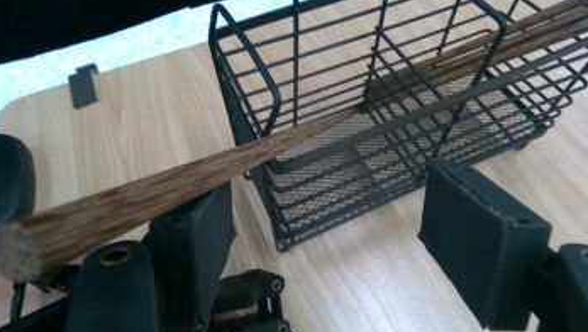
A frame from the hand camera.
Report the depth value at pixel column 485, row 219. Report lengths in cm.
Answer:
Around 7.5 cm.
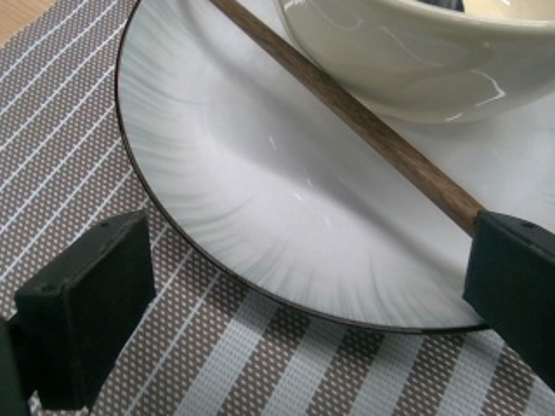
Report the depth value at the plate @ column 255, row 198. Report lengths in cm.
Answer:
Around 12.9 cm.
